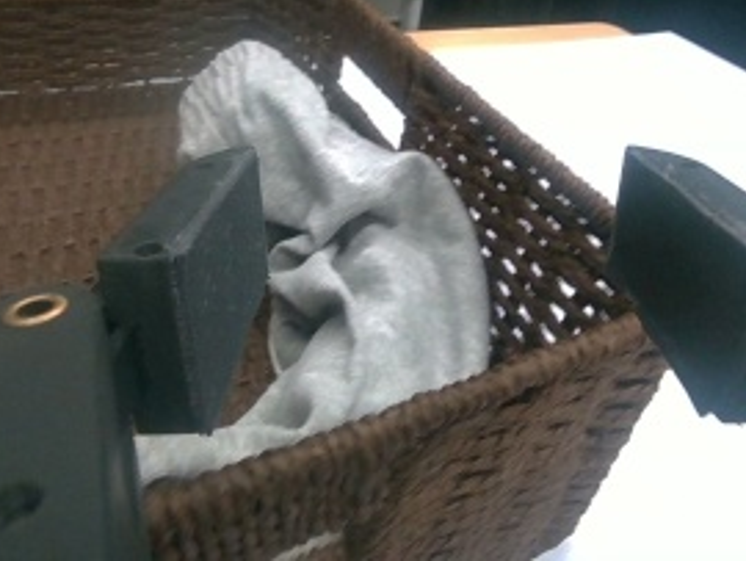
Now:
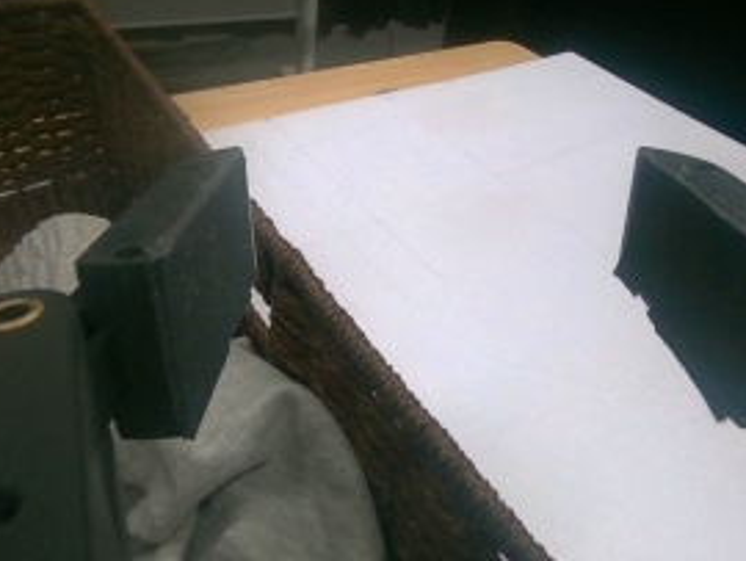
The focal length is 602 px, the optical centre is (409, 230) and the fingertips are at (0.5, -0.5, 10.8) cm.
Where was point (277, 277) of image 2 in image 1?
[416, 79]
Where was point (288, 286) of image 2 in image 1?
[427, 85]
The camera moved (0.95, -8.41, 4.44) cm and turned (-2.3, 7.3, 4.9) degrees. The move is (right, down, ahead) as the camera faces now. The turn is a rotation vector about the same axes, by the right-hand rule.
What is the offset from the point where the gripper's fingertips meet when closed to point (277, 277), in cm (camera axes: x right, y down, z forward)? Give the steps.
Same point in image 1: (416, 79)
Lens distortion: small
Corrected for the turn = (416, 79) rotated by (2.3, -7.3, -4.9) degrees = (324, 55)
Disparity in y = 55 - 277 = -222 px
Pixels from centre = 55 - 230 = -175 px
Depth = (focal length * move down - pixels from centre * move ahead) / disparity = (602 * (-8.41) - (-175) * 4.44) / (-222) = (-5062.82 - (-777)) / (-222) = -4285.82 / (-222) = 19.3 cm
Right of the camera = (x - centre x) * depth / focal length = (277 - 409) * 19.3 / 602 = -4.2 cm
Down from the camera = (y - centre y) * depth / focal length = (277 - 230) * 19.3 / 602 = 1.5 cm
Offset = (right, down, depth) - fingertips = (-4.2, 1.5, 19.3) - (0.5, -0.5, 10.8) = (-4.7, 2.0, 8.5) cm
Between the fingers? no
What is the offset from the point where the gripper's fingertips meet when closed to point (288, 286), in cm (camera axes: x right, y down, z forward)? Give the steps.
Same point in image 1: (427, 85)
Lens distortion: small
Corrected for the turn = (427, 85) rotated by (2.3, -7.3, -4.9) degrees = (336, 61)
Disparity in y = 61 - 286 = -225 px
Pixels from centre = 61 - 230 = -169 px
Depth = (focal length * move down - pixels from centre * move ahead) / disparity = (602 * (-8.41) - (-169) * 4.44) / (-225) = (-5062.82 - (-750.36)) / (-225) = -4312.46 / (-225) = 19.2 cm
Right of the camera = (x - centre x) * depth / focal length = (288 - 409) * 19.2 / 602 = -3.9 cm
Down from the camera = (y - centre y) * depth / focal length = (286 - 230) * 19.2 / 602 = 1.8 cm
Offset = (right, down, depth) - fingertips = (-3.9, 1.8, 19.2) - (0.5, -0.5, 10.8) = (-4.4, 2.3, 8.4) cm
Between the fingers? no
